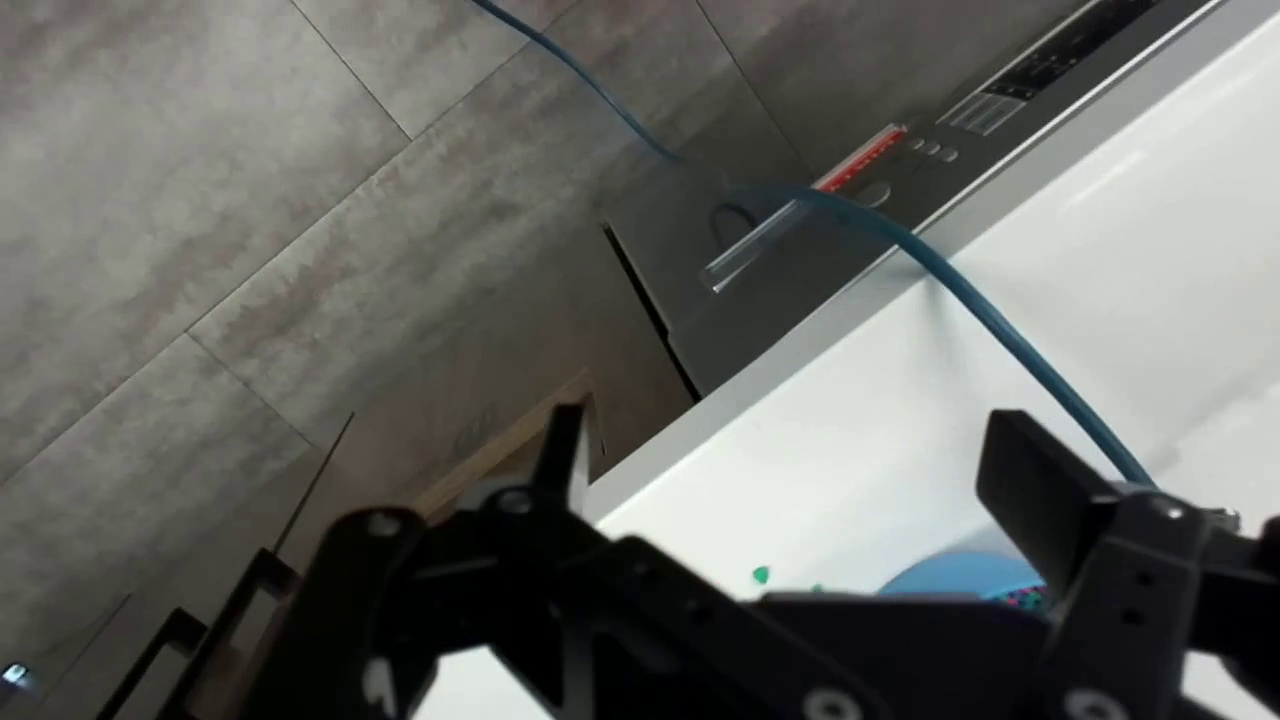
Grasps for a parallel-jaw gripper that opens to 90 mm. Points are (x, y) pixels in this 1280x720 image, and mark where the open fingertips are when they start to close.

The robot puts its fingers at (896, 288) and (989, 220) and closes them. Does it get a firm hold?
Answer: No

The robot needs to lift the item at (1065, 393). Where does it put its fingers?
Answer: [[994, 384], [1050, 340]]

